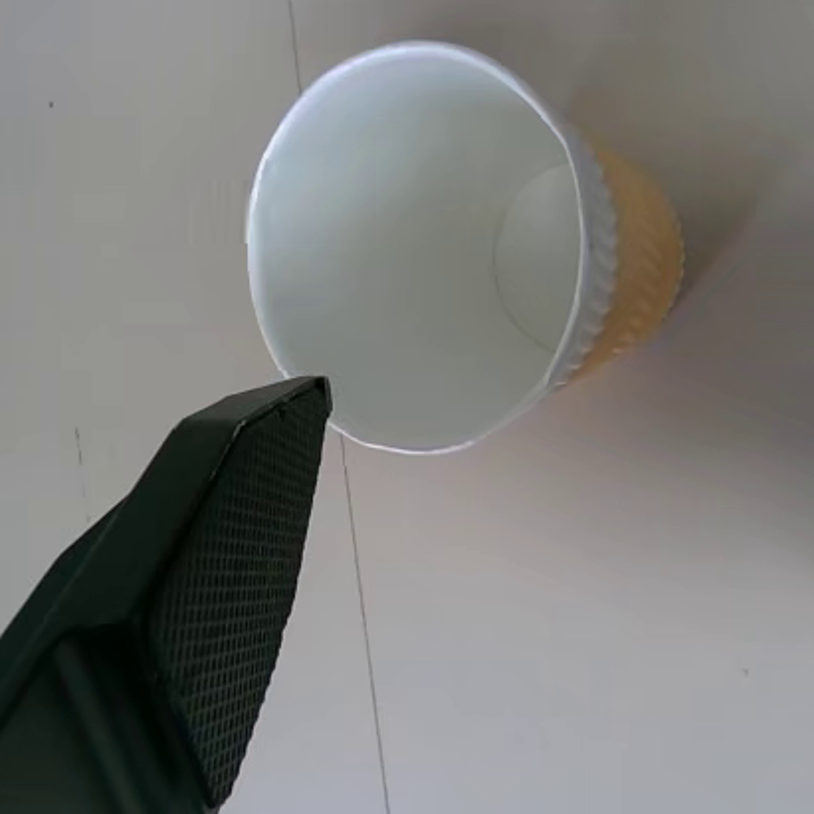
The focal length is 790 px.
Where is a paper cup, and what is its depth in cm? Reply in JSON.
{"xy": [452, 260], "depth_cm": 21.1}
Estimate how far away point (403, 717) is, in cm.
28.9
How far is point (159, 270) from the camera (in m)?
0.322
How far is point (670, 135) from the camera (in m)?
0.207
